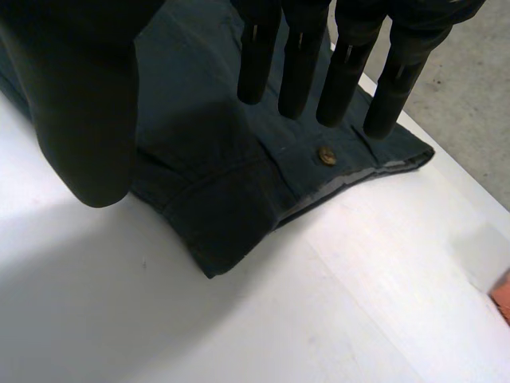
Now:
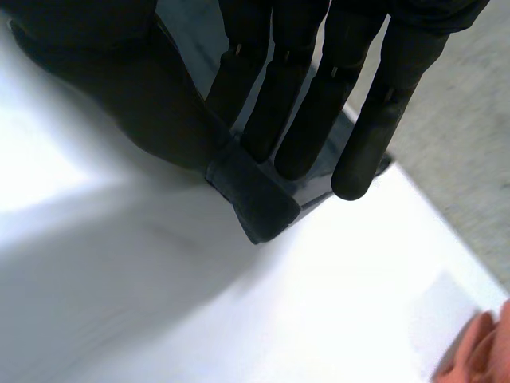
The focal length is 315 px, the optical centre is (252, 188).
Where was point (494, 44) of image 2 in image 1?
out of view
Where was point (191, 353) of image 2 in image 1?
[319, 244]
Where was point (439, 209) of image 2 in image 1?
[476, 177]
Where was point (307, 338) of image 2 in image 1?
[390, 249]
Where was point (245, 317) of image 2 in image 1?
[346, 229]
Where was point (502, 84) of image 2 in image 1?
out of view
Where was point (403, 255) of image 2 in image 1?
[450, 207]
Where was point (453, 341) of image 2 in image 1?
[502, 274]
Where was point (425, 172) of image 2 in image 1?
[460, 144]
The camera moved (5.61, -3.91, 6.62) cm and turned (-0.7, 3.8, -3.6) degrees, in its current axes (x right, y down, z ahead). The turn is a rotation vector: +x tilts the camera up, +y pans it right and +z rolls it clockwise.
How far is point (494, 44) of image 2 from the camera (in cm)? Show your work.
In image 1: out of view, so can't triangulate
Depth by eye ≈ 46.4 cm
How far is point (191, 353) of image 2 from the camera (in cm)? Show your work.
In image 1: (319, 244)
Lens distortion: small
Corrected for the turn = (319, 244) rotated by (0.7, -3.8, 3.6) degrees = (294, 243)
Shift in y = 243 - 353 = -110 px
Pixels from centre = 243 - 188 = 55 px
Depth = (focal length × move down - pixels from centre × move ahead) / shift = (315 × (-3.91) - 55 × 6.62) / (-110) = (-1231.65 - 364.1) / (-110) = -1595.75 / (-110) = 14.5 cm
